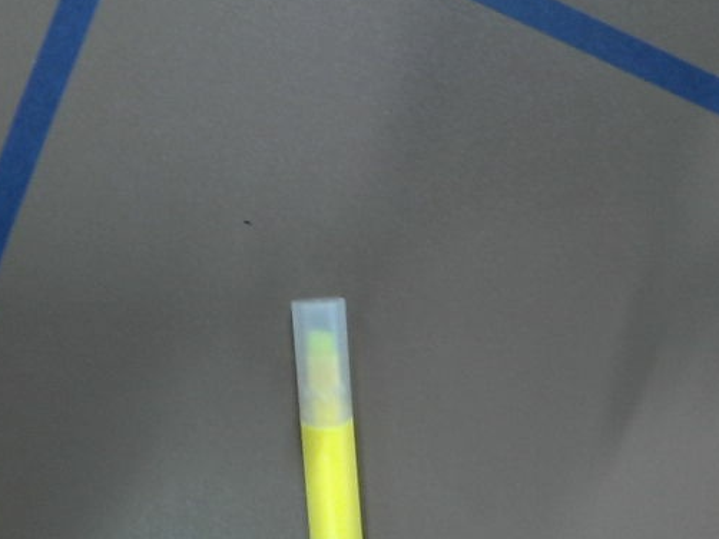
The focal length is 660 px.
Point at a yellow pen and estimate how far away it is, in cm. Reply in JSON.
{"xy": [320, 320], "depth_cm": 19.2}
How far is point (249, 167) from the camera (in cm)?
19.3
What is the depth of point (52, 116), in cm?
18.7
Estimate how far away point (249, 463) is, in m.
0.20
